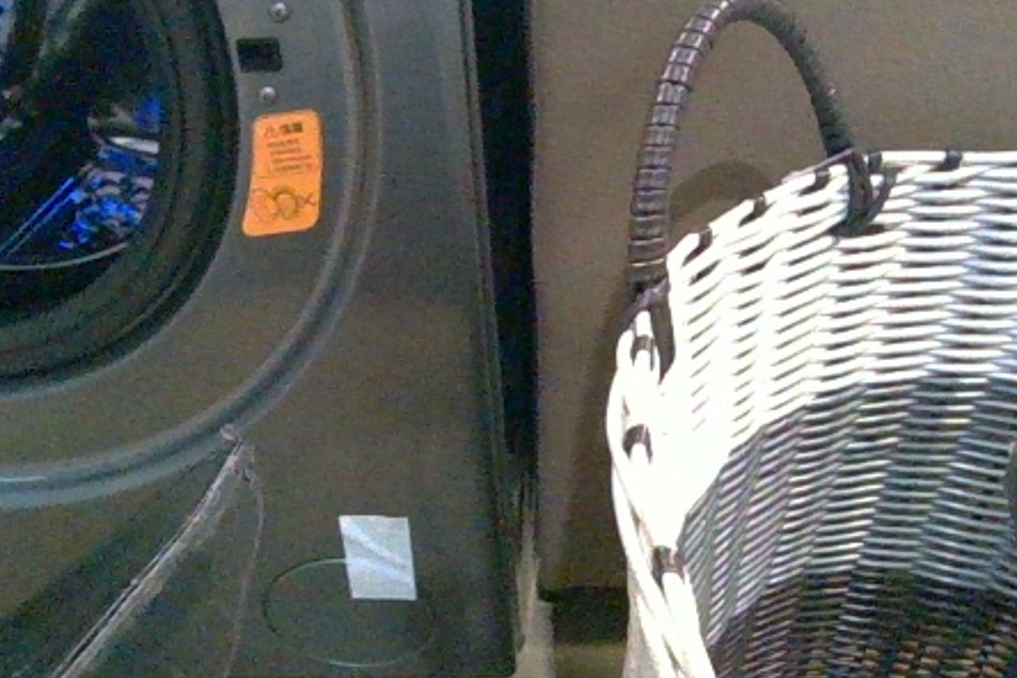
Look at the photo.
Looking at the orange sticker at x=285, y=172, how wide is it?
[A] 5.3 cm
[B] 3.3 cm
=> [B] 3.3 cm
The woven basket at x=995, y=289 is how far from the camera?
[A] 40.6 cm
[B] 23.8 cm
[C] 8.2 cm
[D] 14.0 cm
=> [A] 40.6 cm
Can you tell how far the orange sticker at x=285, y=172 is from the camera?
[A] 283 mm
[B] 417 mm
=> [B] 417 mm
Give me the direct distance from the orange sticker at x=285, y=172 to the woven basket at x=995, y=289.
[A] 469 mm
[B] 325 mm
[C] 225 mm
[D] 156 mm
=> [B] 325 mm
